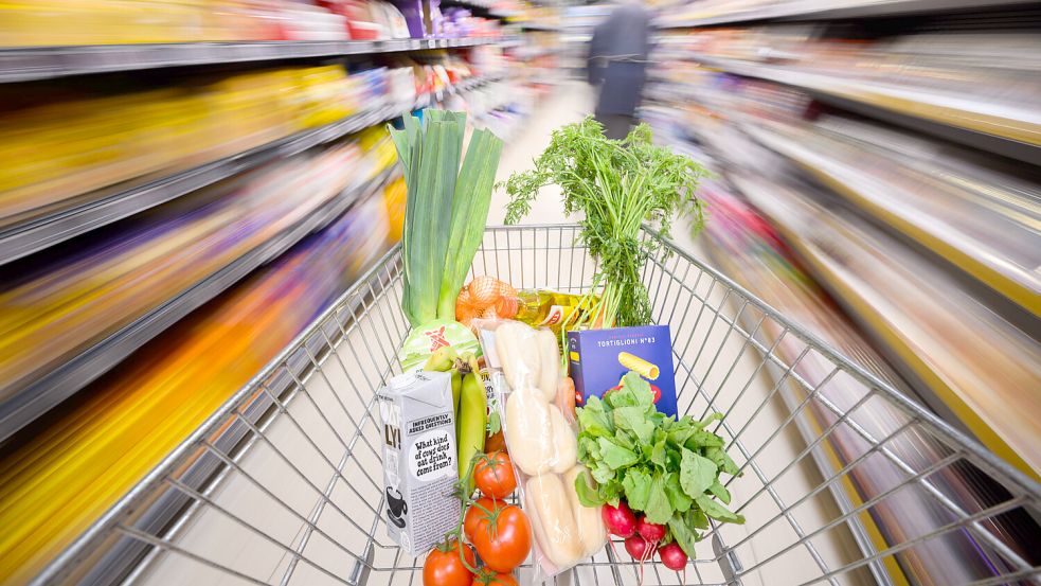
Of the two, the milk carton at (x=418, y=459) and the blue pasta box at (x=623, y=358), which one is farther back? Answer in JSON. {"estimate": "blue pasta box"}
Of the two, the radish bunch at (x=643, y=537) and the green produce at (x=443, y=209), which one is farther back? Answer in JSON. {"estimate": "green produce"}
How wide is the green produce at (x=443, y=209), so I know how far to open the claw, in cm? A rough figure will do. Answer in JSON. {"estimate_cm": 12}
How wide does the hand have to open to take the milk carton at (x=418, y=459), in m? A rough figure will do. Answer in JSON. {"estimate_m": 0.07}
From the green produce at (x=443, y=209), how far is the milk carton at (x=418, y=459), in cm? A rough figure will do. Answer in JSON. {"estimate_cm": 39}
